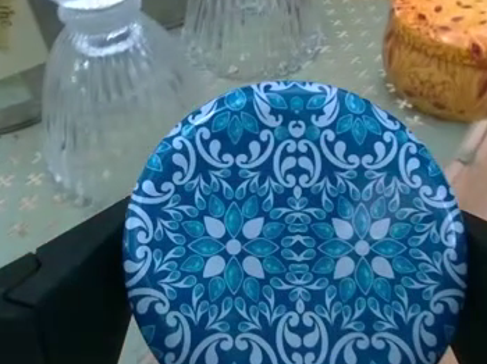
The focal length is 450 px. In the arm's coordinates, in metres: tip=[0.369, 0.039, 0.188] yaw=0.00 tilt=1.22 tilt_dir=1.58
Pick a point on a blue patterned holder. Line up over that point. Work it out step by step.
Blue patterned holder: at (295, 232)
Spot straight below the gripper: (281, 220)
Gap right in the image ≈ 0.001 m
Gap up in the image ≈ -0.019 m
Image right, in the arm's axes = (cos(yaw), sin(yaw)) = (cos(0.00), sin(0.00)) = (1.000, 0.000)
Image up, in the arm's axes = (-sin(yaw), cos(yaw)) = (0.000, 1.000)
Move = gap right * image right + gap up * image up = 0.001 * (1.000, 0.000) + (-0.019) * (0.000, 1.000) = (0.001, -0.019) m
New position = tip + move = (0.369, 0.039) + (0.001, -0.019) = (0.370, 0.020) m
Length of the move = sqrt(0.001^2 + (-0.019)^2) = 0.019 m
Lined up to begin with (within 0.02 m)? 0.019 < 0.02, so yes
